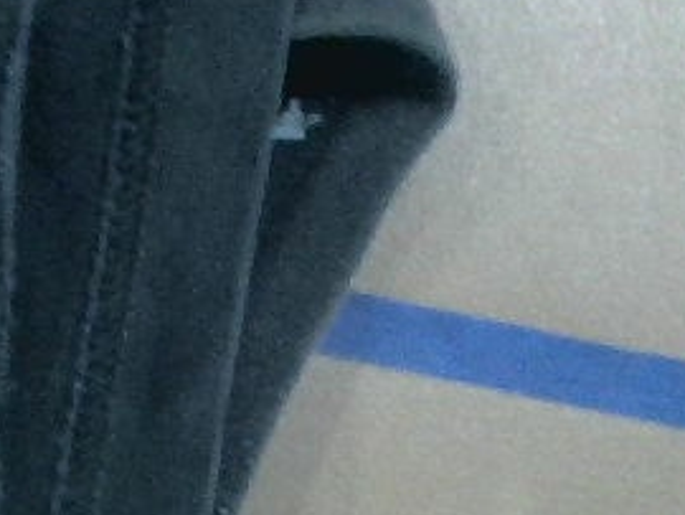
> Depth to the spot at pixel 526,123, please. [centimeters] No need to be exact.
roughly 17 centimeters
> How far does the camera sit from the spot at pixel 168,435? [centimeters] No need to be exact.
roughly 15 centimeters
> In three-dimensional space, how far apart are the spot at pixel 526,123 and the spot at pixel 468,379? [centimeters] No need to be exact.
roughly 4 centimeters
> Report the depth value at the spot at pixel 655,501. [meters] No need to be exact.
roughly 0.17 meters
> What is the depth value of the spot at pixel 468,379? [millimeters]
roughly 170 millimeters
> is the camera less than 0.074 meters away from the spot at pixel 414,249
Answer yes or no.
no
